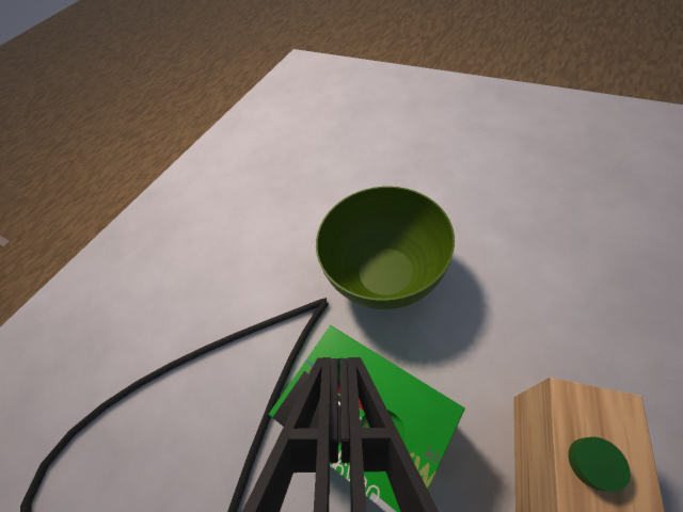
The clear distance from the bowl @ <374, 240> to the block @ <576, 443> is 7.7 cm.
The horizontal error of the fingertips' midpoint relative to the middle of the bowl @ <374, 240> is 11.1 cm.
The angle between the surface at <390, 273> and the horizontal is 0°.
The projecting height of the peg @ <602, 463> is 0.8 cm.
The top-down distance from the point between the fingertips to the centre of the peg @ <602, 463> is 10.4 cm.
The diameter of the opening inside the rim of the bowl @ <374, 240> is 9.5 cm.
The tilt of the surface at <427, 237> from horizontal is 58°.
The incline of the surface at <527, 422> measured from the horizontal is 90°.
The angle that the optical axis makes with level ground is 57°.
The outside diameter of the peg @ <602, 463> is 1.9 cm.
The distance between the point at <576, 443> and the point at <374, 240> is 18.7 cm.
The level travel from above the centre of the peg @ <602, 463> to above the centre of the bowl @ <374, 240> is 15.9 cm.
